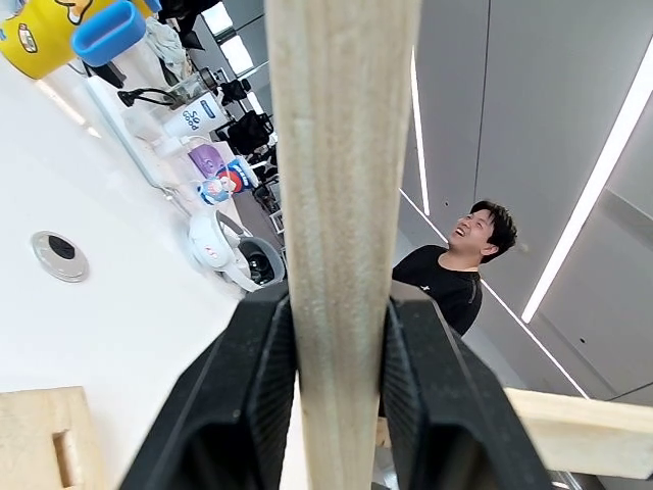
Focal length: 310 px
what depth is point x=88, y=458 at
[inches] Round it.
Its depth is about 8 inches.
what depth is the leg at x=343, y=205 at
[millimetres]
The camera is 61 millimetres from the leg at x=343, y=205.
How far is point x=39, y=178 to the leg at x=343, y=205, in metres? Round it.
I get 0.44 metres.
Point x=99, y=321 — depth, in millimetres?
Roughly 315 millimetres from the viewpoint.
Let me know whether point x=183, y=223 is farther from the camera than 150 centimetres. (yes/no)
no
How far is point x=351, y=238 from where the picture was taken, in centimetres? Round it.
Estimated at 6 centimetres.
